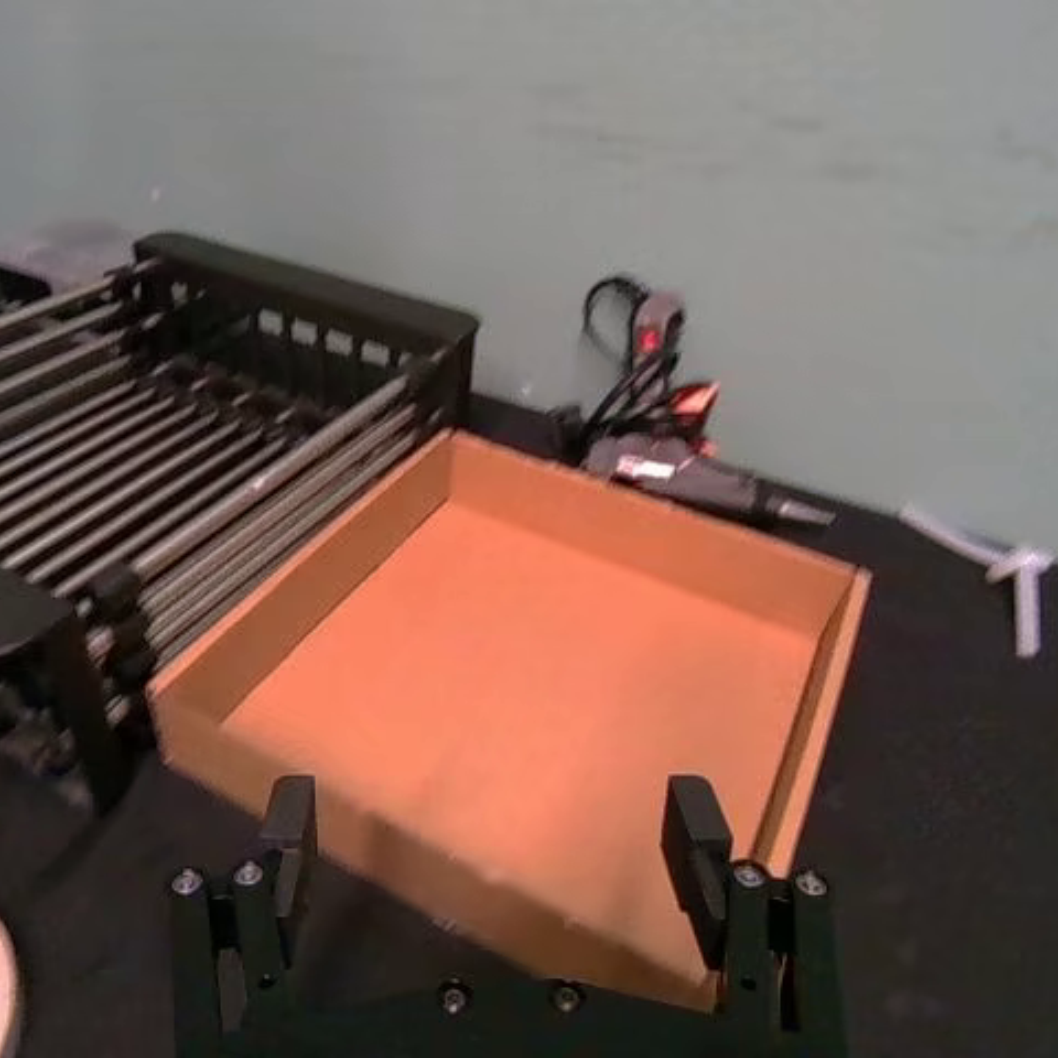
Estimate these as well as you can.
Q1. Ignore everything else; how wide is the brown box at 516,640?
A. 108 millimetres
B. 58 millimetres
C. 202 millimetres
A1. C.

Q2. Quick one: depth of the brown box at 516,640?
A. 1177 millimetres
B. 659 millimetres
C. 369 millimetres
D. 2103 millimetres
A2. C.

